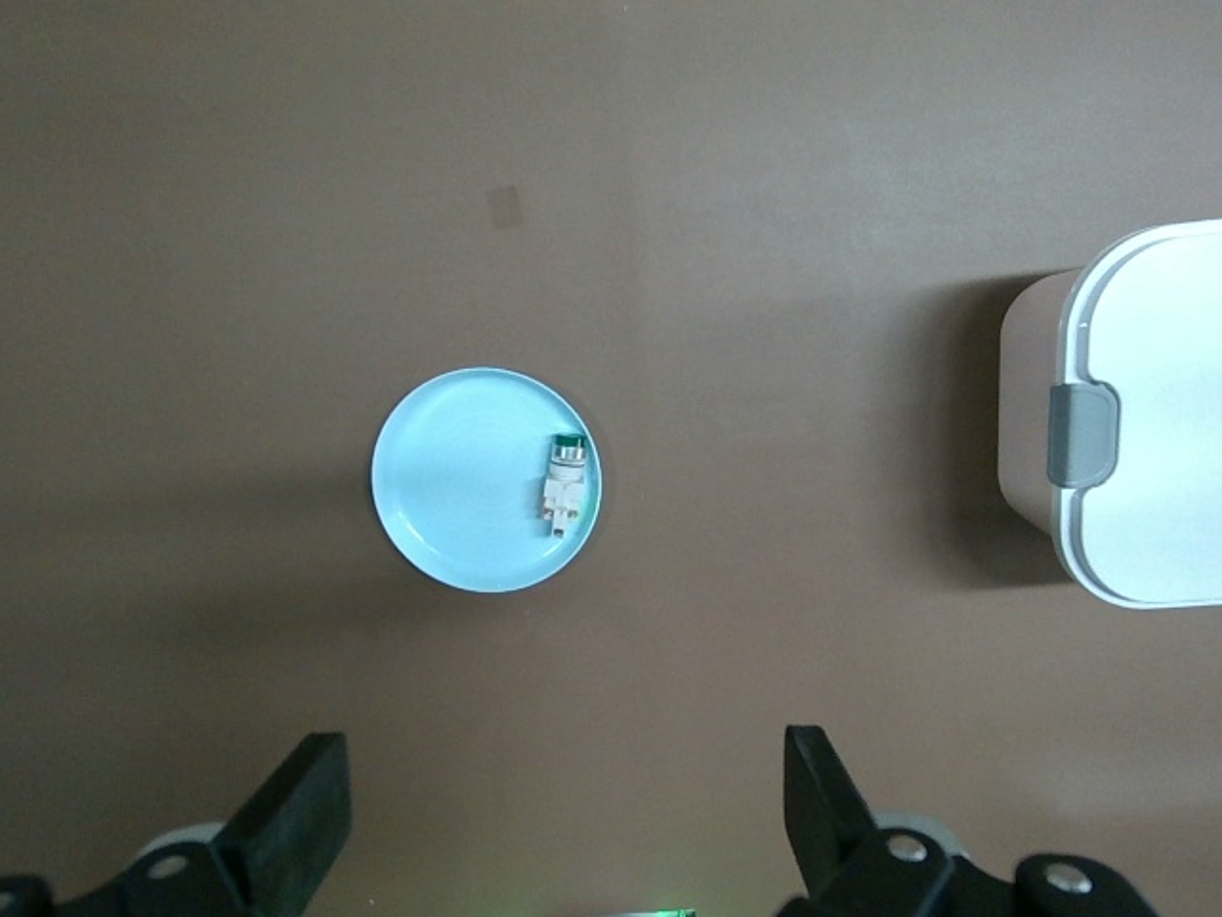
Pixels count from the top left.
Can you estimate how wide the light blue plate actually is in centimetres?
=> approximately 18.5 cm
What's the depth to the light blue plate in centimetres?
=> approximately 60.2 cm
